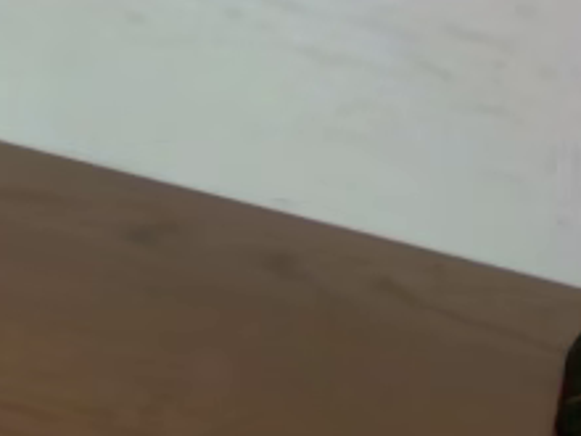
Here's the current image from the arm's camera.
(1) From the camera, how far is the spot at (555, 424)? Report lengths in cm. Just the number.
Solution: 49.7
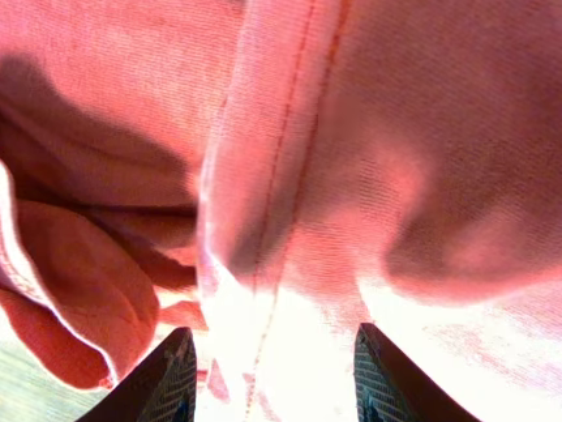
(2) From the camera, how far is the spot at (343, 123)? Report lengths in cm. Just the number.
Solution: 9.3
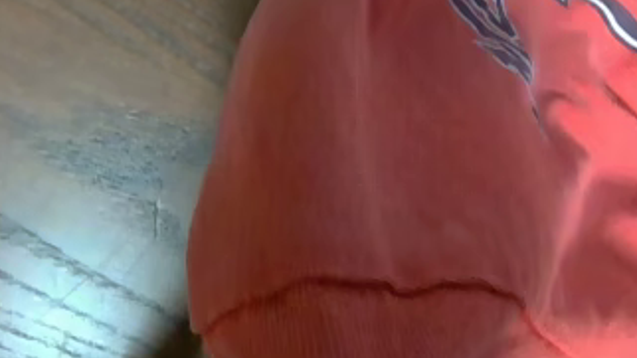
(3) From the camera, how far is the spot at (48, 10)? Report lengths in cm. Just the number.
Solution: 21.7
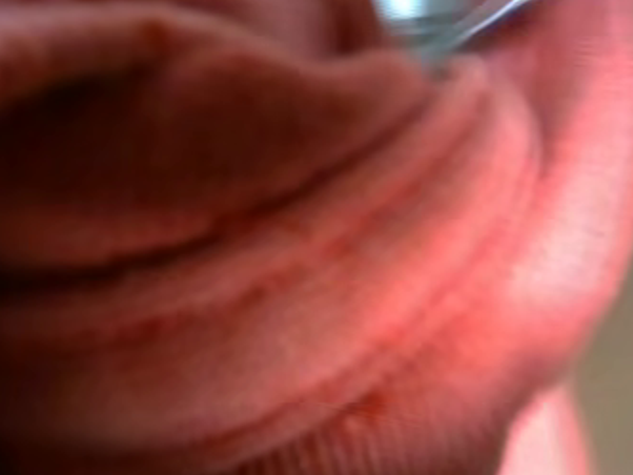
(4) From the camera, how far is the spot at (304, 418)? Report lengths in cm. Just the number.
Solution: 8.6
